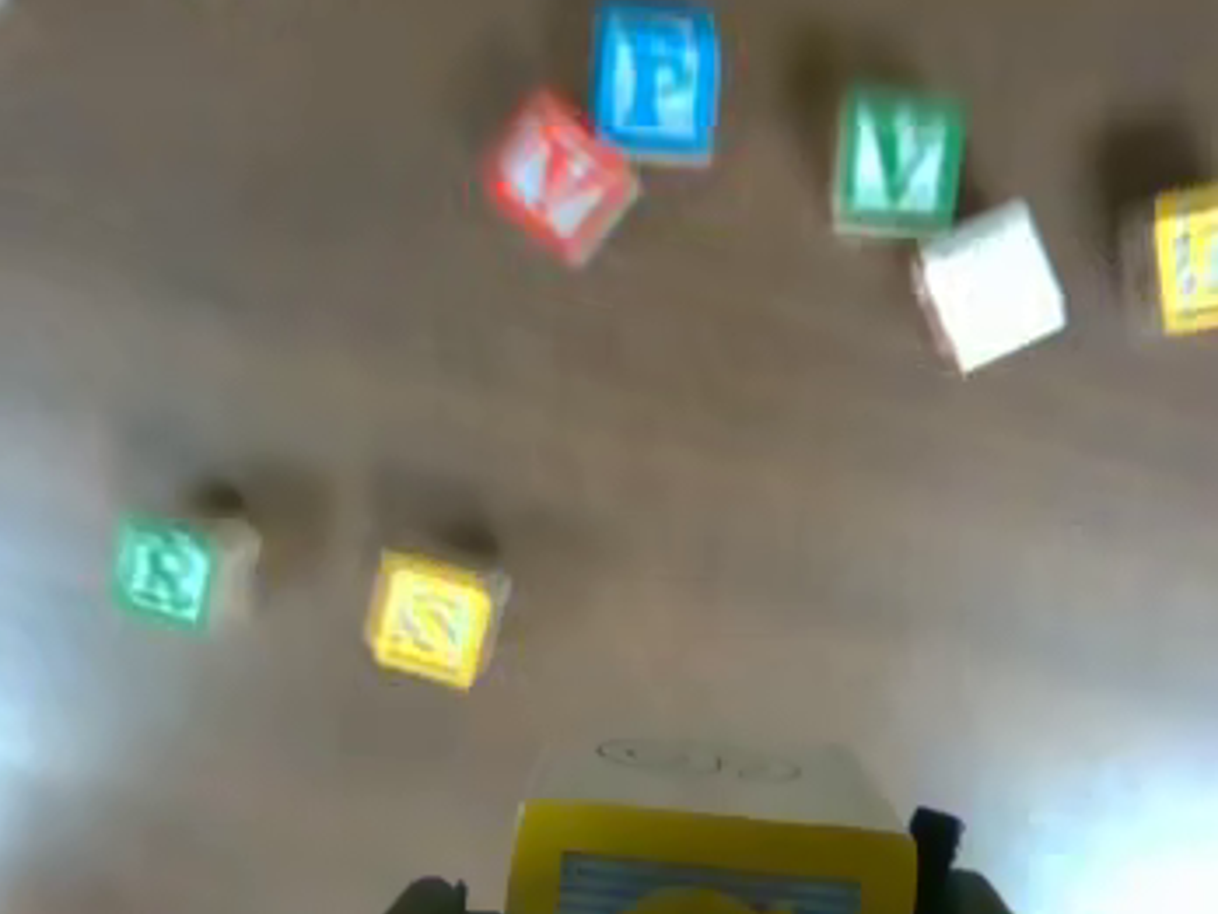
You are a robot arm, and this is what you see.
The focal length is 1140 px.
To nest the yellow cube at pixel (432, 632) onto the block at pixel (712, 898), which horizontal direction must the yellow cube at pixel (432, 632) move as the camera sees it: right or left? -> Right.
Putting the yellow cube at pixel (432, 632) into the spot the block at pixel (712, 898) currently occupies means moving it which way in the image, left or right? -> Right.
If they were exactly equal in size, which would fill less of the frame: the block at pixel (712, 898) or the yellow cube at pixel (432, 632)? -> The yellow cube.
